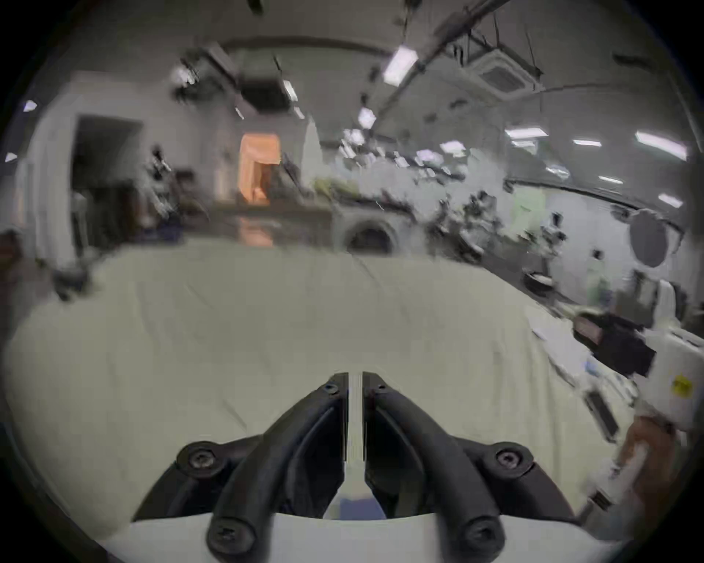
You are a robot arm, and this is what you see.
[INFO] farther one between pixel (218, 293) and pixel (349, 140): pixel (349, 140)
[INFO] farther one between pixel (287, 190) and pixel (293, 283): pixel (287, 190)
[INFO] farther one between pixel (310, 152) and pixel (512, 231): pixel (310, 152)
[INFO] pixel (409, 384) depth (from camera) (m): 0.3
